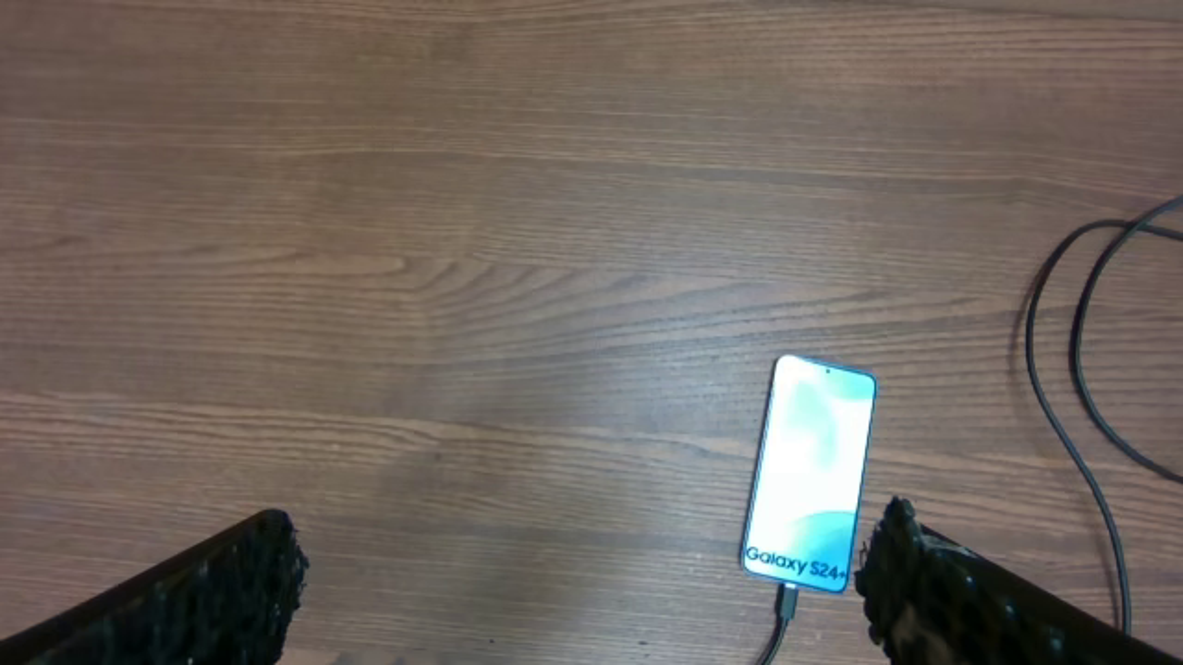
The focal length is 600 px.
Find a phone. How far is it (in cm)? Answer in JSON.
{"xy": [806, 486], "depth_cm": 42.9}
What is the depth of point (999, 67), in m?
0.502
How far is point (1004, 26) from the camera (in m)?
0.509
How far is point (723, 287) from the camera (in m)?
0.463
